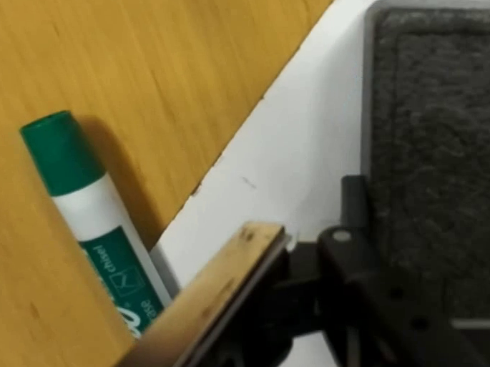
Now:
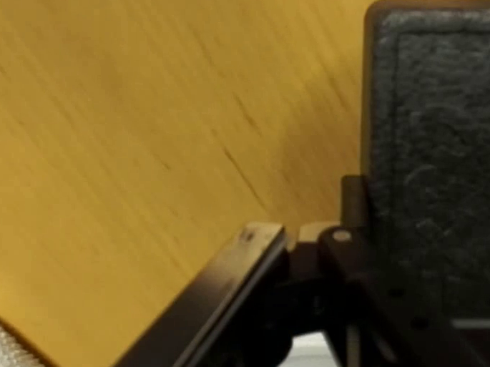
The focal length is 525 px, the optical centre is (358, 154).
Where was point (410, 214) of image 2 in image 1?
moved
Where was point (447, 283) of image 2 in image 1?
moved
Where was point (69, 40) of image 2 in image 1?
out of view
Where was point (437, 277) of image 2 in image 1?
moved
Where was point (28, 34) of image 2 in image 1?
out of view
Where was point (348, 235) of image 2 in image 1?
on the gripper
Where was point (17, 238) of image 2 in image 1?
out of view
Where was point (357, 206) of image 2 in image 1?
on the gripper
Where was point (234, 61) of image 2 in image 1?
out of view
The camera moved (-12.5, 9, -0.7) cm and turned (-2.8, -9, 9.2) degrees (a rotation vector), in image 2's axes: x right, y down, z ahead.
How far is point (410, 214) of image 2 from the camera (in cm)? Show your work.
Same point in image 1: it moved, so can't triangulate
Estimated depth ≈ 14.9 cm
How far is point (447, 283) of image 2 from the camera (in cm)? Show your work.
Same point in image 1: it moved, so can't triangulate
Estimated depth ≈ 15.5 cm
